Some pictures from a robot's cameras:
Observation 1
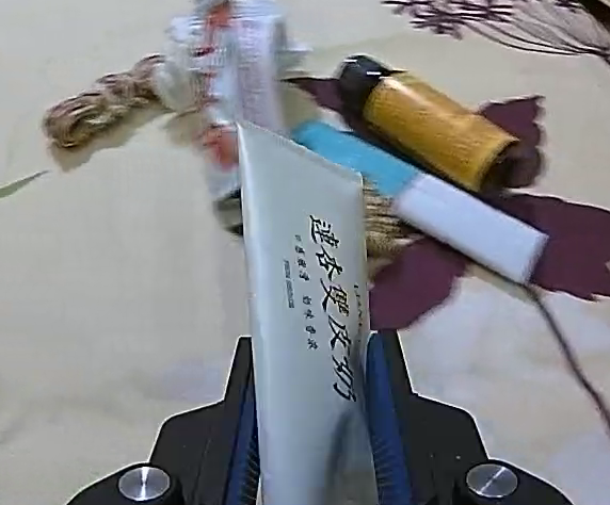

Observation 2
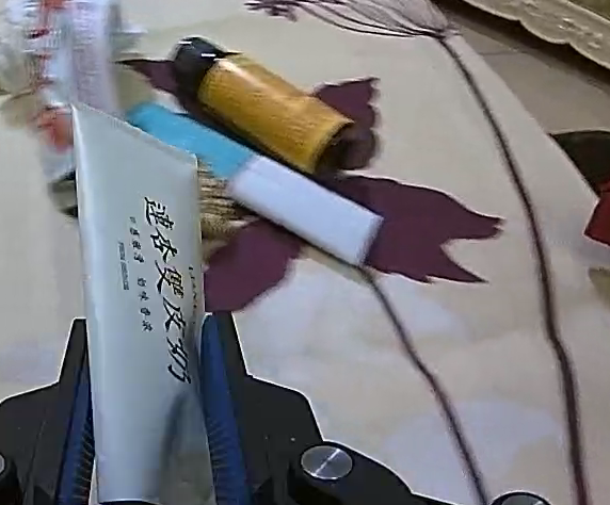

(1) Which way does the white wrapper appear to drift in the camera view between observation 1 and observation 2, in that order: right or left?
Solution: left
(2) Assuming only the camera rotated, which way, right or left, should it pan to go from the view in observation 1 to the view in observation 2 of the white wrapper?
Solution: right
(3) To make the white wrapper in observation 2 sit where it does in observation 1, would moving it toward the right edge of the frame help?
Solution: yes
